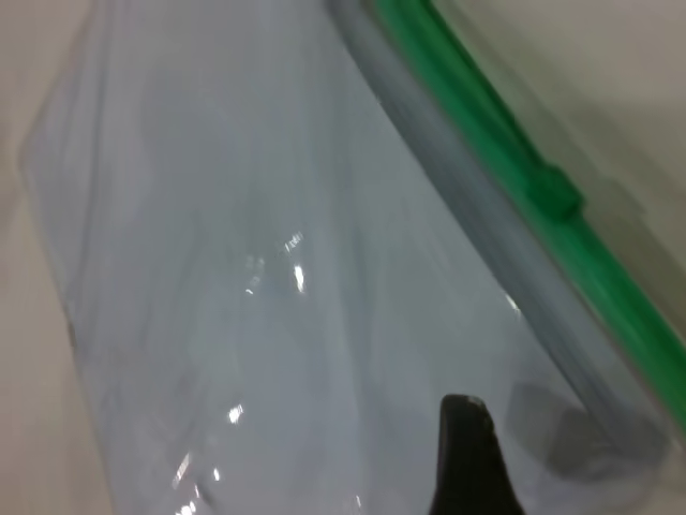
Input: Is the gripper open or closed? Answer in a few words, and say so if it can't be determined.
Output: Can't tell; only one dark fingertip shows.
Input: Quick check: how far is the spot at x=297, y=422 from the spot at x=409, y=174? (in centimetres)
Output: Approximately 8.6 cm
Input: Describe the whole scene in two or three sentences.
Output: A shiny, translucent plastic bag lies on a pale, off-white surface, with bright glints of light on its wrinkles. A green strip with a small raised green piece on it runs along one edge of the bag. A dark gripper finger pokes in from the bottom of the view.
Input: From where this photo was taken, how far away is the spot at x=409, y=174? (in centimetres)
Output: Approximately 18.2 cm
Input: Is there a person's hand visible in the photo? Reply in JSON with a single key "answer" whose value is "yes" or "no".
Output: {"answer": "no"}
